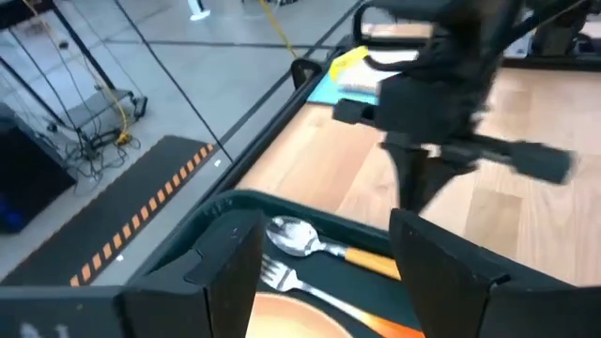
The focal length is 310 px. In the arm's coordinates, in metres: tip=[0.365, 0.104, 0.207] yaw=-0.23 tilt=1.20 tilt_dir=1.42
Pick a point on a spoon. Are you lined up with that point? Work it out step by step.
Spoon: pixel (293, 235)
Spot straight below the gripper: below the image
Gap right in the image ≈ -0.064 m
Gap up in the image ≈ 0.150 m
Image right, in the arm's axes = (cos(yaw), sin(yaw)) = (cos(-0.23), sin(-0.23)) = (0.974, -0.228)
Image up, in the arm's axes = (-sin(yaw), cos(yaw)) = (0.228, 0.974)
Move = gap right × image right + gap up × image up = -0.064 × (0.974, -0.228) + 0.150 × (0.228, 0.974) = (-0.028, 0.161) m
New position = tip + move = (0.365, 0.104) + (-0.028, 0.161) = (0.337, 0.265) m
Distance to move = √((-0.028)² + 0.161²) = 0.163 m
Lined up (within 0.02 m)? 0.163 ≥ 0.02, so no
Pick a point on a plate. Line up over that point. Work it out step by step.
Plate: pixel (285, 317)
Spot straight below the gripper: below the image
Gap right in the image ≈ -0.071 m
Gap up in the image ≈ 0.057 m
Image right, in the arm's axes = (cos(yaw), sin(yaw)) = (cos(-0.23), sin(-0.23)) = (0.974, -0.228)
Image up, in the arm's axes = (-sin(yaw), cos(yaw)) = (0.228, 0.974)
Move = gap right × image right + gap up × image up = -0.071 × (0.974, -0.228) + 0.057 × (0.228, 0.974) = (-0.056, 0.072) m
New position = tip + move = (0.365, 0.104) + (-0.056, 0.072) = (0.309, 0.176) m
Distance to move = √((-0.056)² + 0.072²) = 0.091 m
Lined up to begin with (within 0.02 m)? 0.091 ≥ 0.02, so no
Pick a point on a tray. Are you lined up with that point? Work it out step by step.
Tray: pixel (377, 294)
Spot straight below the gripper: below the image
Gap right in the image ≈ 0.021 m
Gap up in the image ≈ 0.077 m
Image right, in the arm's axes = (cos(yaw), sin(yaw)) = (cos(-0.23), sin(-0.23)) = (0.974, -0.228)
Image up, in the arm's axes = (-sin(yaw), cos(yaw)) = (0.228, 0.974)
Move = gap right × image right + gap up × image up = 0.021 × (0.974, -0.228) + 0.077 × (0.228, 0.974) = (0.038, 0.070) m
New position = tip + move = (0.365, 0.104) + (0.038, 0.070) = (0.403, 0.174) m
Distance to move = √(0.038² + 0.070²) = 0.080 m
Lined up (within 0.02 m)? 0.080 ≥ 0.02, so no
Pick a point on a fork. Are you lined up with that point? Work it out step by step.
Fork: pixel (278, 275)
Spot straight below the gripper: below the image
Gap right in the image ≈ -0.084 m
Gap up in the image ≈ 0.109 m
Image right, in the arm's axes = (cos(yaw), sin(yaw)) = (cos(-0.23), sin(-0.23)) = (0.974, -0.228)
Image up, in the arm's axes = (-sin(yaw), cos(yaw)) = (0.228, 0.974)
Move = gap right × image right + gap up × image up = -0.084 × (0.974, -0.228) + 0.109 × (0.228, 0.974) = (-0.057, 0.125) m
New position = tip + move = (0.365, 0.104) + (-0.057, 0.125) = (0.308, 0.229) m
Distance to move = √((-0.057)² + 0.125²) = 0.137 m
Lined up (within 0.02 m)? 0.137 ≥ 0.02, so no
